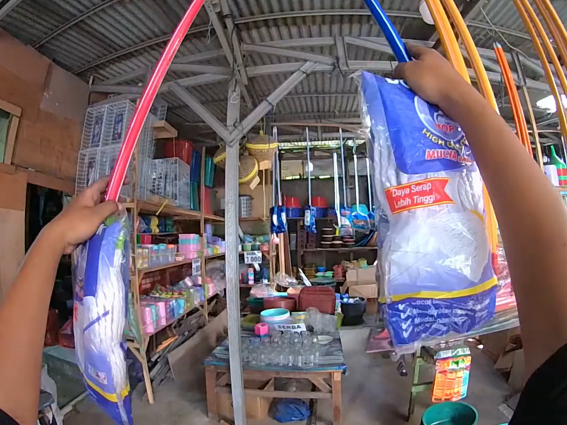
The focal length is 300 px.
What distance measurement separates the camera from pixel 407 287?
0.871 ft

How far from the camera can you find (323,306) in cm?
295.2

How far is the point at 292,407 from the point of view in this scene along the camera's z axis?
207.5 cm

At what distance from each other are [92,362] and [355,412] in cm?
246.9

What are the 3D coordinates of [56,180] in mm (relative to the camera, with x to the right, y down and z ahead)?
(-1940, -267, 1972)

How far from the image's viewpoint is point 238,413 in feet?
5.95

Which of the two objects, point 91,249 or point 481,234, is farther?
point 91,249

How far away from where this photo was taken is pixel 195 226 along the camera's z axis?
13.226 feet

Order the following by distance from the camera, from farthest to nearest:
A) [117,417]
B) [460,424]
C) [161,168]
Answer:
[161,168]
[460,424]
[117,417]

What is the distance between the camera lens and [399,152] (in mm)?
278

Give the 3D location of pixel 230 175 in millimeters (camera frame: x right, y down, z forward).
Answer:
(-360, -256, 1993)

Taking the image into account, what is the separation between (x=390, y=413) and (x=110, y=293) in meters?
2.56

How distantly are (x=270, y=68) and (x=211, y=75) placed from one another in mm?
742

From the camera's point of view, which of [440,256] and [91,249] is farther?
[91,249]

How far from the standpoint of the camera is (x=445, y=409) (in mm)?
1415

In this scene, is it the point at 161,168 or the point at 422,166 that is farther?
the point at 161,168

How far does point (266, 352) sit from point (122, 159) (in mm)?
2141

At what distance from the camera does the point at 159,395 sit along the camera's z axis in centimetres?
213.3

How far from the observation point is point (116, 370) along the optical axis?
316 mm

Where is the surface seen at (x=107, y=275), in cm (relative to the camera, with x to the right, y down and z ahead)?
(-22.7, 8.3, 32.7)

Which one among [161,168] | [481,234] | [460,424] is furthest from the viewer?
[161,168]

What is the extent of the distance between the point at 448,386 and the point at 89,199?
2.19 metres

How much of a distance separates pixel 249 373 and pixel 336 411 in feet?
2.46
